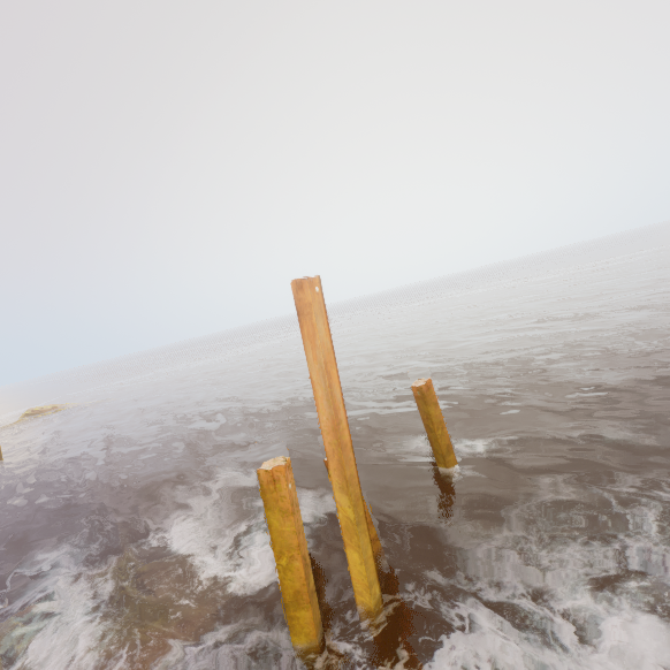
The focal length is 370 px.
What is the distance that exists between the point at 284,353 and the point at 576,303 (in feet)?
118

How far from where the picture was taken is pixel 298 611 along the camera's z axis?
5.19 m

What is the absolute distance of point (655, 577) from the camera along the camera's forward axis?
582 centimetres

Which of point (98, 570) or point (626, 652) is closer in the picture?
point (626, 652)

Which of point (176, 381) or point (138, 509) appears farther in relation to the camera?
point (176, 381)

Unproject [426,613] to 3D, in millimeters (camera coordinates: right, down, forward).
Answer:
(1602, 4868, 6262)

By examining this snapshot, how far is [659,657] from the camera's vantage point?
15.4ft

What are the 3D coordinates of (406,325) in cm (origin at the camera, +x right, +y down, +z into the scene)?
(1009, -122, 5124)

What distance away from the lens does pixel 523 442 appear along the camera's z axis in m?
11.2

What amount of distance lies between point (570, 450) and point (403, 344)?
25333mm

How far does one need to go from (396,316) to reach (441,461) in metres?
63.5

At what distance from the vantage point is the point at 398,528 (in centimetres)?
867

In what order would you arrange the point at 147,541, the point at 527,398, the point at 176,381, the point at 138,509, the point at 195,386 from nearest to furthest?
the point at 147,541 < the point at 138,509 < the point at 527,398 < the point at 195,386 < the point at 176,381

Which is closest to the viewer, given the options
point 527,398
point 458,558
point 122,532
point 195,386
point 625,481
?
point 458,558

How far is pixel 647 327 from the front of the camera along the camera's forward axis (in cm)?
2031

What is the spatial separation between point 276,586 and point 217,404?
76.1 feet

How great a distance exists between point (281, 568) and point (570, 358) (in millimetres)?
18327

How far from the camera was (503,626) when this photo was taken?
566 centimetres

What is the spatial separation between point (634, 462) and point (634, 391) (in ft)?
16.7

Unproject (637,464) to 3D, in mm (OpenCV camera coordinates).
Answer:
(7408, 3194, 8771)

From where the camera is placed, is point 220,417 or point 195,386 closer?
point 220,417

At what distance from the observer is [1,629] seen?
303 inches

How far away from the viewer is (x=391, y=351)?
33140 mm
